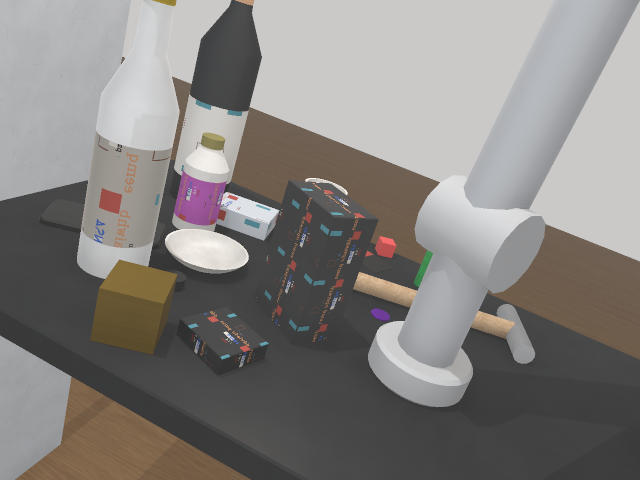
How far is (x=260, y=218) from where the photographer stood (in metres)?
0.801

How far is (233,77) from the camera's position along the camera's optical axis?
76.9cm

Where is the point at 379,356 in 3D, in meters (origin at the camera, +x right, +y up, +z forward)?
(0.061, -0.120, 0.576)

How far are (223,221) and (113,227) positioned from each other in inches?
9.60

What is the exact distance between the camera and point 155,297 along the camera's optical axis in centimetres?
49.2

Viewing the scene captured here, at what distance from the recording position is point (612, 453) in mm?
587

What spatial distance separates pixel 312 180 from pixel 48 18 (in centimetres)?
46.4

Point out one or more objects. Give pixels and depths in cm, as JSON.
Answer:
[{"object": "cube", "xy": [385, 247], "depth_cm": 88.1}]

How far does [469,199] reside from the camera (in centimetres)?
51.7

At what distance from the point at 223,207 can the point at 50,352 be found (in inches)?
13.83

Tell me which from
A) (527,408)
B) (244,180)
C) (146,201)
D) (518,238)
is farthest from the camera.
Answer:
(244,180)

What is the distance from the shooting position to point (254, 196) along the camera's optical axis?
3.144ft

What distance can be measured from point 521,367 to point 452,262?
24.9cm

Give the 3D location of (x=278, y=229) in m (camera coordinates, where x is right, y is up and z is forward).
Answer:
(-0.045, 0.012, 0.612)

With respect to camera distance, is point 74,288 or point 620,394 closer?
point 74,288

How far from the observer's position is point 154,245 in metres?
0.683

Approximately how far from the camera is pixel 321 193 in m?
0.587
